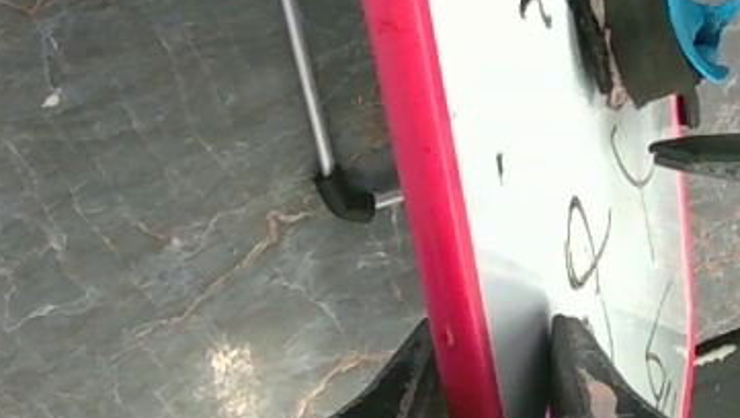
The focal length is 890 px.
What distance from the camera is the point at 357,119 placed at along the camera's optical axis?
12.70 inches

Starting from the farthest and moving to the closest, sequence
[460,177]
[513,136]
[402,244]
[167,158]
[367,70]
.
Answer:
[402,244]
[367,70]
[167,158]
[513,136]
[460,177]

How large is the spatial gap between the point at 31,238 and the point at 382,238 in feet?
0.39

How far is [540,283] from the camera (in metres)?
0.14

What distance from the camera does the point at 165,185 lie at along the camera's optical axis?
297mm

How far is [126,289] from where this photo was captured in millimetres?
299

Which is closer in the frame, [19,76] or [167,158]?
[19,76]

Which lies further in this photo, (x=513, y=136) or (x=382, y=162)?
(x=382, y=162)

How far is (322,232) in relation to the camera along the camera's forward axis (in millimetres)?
327

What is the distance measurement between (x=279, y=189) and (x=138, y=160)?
0.05m

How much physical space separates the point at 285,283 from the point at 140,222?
5.6 cm

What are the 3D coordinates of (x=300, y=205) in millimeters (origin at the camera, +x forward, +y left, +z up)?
(320, 23, 1)

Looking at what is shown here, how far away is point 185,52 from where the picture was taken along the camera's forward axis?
11.41 inches

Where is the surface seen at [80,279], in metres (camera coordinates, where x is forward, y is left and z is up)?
(0.292, 0.088, -0.022)

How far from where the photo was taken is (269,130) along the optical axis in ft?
1.01

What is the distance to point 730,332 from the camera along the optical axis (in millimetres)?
457

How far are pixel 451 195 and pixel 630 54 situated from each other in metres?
0.09

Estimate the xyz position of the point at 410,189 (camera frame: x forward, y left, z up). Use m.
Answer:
(0.108, -0.005, 0.002)

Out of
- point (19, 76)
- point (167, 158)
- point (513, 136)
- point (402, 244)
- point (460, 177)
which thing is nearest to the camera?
point (460, 177)

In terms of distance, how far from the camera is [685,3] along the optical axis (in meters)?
0.18

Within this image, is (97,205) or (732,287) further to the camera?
(732,287)

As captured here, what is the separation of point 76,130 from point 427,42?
20.2 centimetres

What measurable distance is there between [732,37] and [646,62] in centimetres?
25.3
